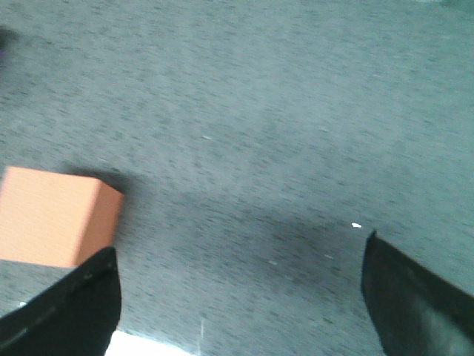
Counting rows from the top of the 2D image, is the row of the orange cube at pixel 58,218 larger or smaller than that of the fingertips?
The row number is smaller for the orange cube at pixel 58,218.
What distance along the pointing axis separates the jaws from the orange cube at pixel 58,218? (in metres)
Around 0.110 m to go.
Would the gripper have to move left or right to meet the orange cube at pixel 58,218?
I'd say left.
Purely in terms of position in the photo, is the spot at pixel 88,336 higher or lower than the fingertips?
The spot at pixel 88,336 is lower in the photo.
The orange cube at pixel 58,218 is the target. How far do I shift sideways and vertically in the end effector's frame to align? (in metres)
Move the gripper 0.116 m to the left and 0.040 m down.
